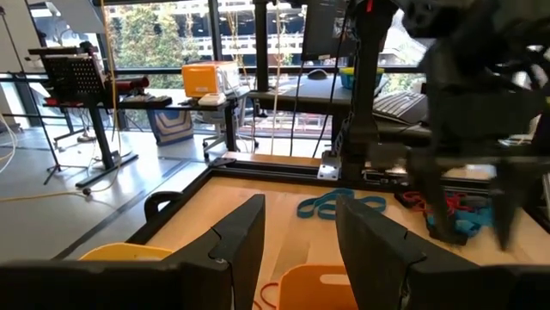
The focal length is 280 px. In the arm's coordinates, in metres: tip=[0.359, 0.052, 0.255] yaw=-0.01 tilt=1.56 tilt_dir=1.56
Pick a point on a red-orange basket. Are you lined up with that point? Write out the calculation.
Red-orange basket: pixel (314, 288)
Going straight down, the gripper lands: below the image
Error right in the image ≈ 0.028 m
Error up in the image ≈ 0.161 m
Image right, in the arm's axes = (cos(yaw), sin(yaw)) = (cos(-0.01), sin(-0.01)) = (1.000, -0.010)
Image up, in the arm's axes = (-sin(yaw), cos(yaw)) = (0.010, 1.000)
Move = error right × image right + error up × image up = 0.028 × (1.000, -0.010) + 0.161 × (0.010, 1.000) = (0.030, 0.161) m
Target = tip + move = (0.359, 0.052) + (0.030, 0.161) = (0.389, 0.213) m
Distance to move = √(0.030² + 0.161²) = 0.164 m
Lined up (within 0.02 m)? 0.164 ≥ 0.02, so no
